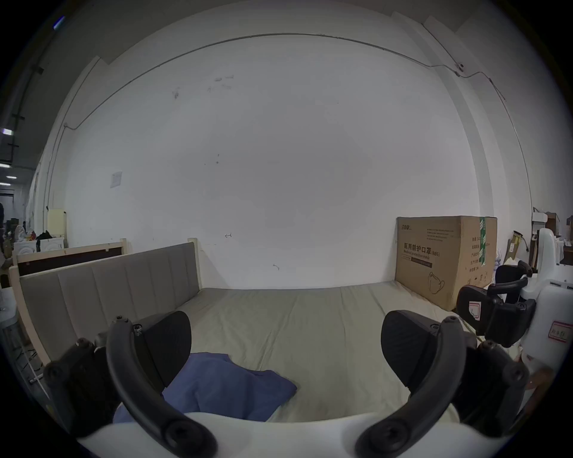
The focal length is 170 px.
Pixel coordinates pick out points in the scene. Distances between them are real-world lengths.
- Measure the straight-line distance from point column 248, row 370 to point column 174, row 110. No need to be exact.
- 1970 mm
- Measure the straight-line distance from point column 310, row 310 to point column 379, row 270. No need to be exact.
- 657 mm
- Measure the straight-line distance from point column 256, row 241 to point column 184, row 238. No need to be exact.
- 574 mm
